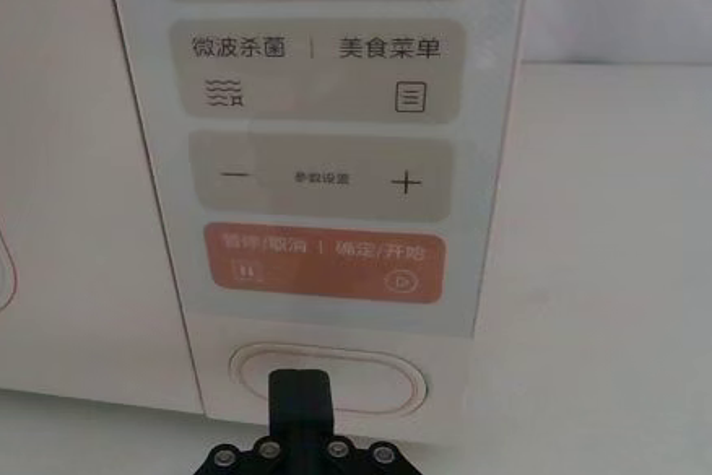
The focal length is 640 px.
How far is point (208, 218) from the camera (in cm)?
16.0
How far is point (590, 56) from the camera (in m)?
0.426
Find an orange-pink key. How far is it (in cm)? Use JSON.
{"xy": [330, 264], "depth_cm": 16.1}
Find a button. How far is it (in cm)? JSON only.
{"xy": [373, 386], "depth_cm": 18.6}
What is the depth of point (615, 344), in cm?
24.4
